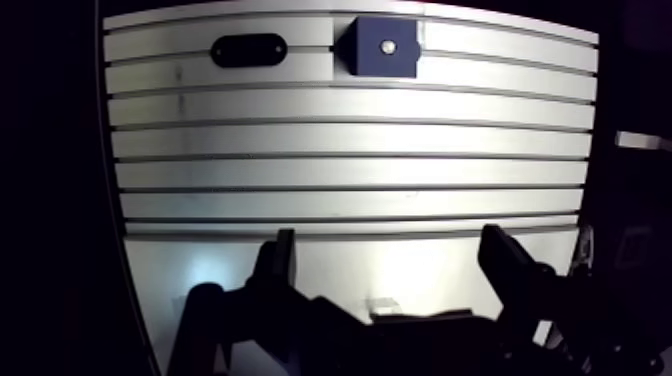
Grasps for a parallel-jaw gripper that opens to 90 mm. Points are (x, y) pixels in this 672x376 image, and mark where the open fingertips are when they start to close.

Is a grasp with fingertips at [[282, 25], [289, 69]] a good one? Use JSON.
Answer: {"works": false, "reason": "off_balance"}

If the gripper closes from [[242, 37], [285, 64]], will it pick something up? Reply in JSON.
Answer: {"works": false, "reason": "finger_hits_object"}

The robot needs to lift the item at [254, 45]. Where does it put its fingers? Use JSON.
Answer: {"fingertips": [[246, 81], [254, 21]]}

